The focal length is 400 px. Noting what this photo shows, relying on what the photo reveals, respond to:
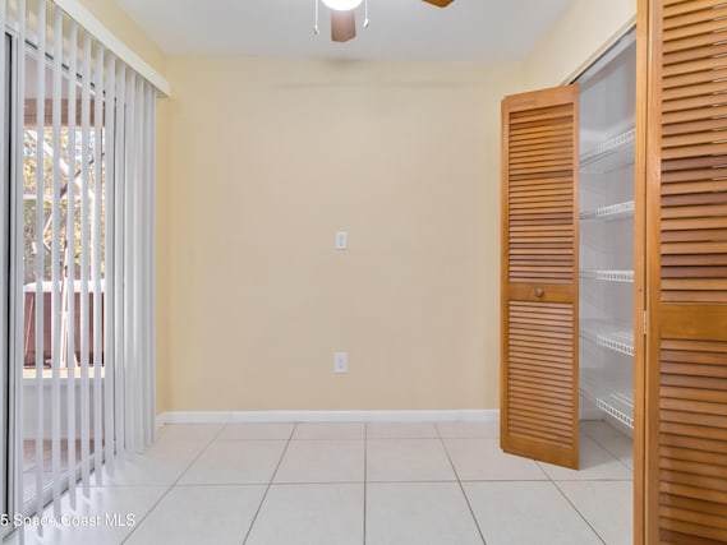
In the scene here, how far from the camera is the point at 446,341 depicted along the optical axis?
2684 mm

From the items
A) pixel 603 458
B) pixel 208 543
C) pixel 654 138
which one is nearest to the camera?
pixel 654 138

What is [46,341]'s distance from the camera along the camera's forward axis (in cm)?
168

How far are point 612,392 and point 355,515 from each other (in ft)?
4.95

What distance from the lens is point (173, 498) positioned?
6.01 feet

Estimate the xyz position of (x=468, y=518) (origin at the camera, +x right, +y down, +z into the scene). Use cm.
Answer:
(43, 102, 167)

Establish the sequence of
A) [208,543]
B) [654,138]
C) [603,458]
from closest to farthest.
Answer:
[654,138]
[208,543]
[603,458]

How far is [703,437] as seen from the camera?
3.78 feet

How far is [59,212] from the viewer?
1647mm

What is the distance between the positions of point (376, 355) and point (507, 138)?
60.9 inches

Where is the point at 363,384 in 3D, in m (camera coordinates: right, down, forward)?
(0.00, 0.75, 2.69)

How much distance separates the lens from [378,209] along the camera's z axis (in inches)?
105

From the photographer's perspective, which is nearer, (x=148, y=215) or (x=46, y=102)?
(x=46, y=102)

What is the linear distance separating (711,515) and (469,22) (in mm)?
2392

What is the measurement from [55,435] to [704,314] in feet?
7.68

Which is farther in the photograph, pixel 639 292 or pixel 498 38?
pixel 498 38

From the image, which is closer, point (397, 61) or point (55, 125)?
point (55, 125)

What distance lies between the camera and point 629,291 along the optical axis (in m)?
2.53

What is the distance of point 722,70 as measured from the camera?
1.12m

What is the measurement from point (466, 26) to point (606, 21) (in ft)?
2.45

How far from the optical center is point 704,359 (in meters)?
1.16

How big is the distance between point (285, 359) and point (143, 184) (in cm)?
134

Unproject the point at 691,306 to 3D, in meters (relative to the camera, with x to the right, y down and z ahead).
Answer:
(0.97, 0.10, 1.18)
